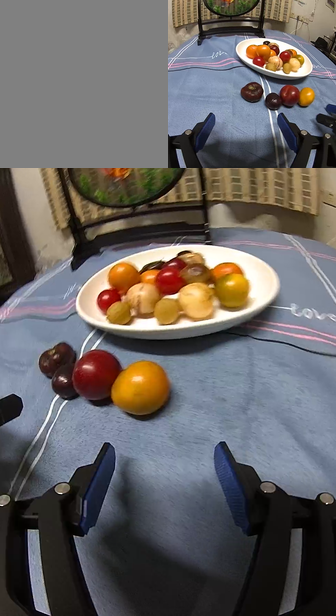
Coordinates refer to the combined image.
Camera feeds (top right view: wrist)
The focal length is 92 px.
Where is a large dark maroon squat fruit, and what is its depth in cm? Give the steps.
Position in the image: (252, 92)
Endpoints: (244, 99), (261, 85)
Apparent size = sqrt((261 - 244)^2 + (99 - 85)^2) = 22 px
Physical size: about 4.2 cm
Depth = focal length * physical size / apparent size = 92 * 4.2 / 22 = 17.6 cm
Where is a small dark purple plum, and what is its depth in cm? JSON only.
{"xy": [273, 101], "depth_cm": 15.3}
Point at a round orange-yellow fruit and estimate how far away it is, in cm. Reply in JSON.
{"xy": [306, 96], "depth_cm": 15.2}
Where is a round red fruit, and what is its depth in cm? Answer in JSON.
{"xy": [289, 95], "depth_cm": 14.9}
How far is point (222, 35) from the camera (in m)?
0.45
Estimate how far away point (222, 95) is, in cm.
17.7
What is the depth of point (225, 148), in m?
0.11
